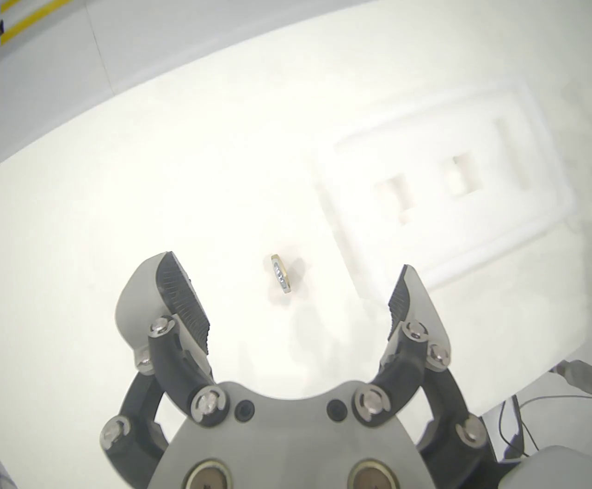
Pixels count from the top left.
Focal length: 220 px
camera to point (x=267, y=322) distance pls
(A) 12.7 cm
(B) 26.9 cm
B
Which has the larger depth value, point (x=415, y=402) or point (x=124, y=417)?
(A) point (x=415, y=402)
(B) point (x=124, y=417)
A
Is the camera more than 10 cm away from point (x=276, y=308)?
(A) No
(B) Yes
B
Tell me the distance from the camera to point (x=287, y=275).
(A) 17.9 cm
(B) 27.0 cm
B
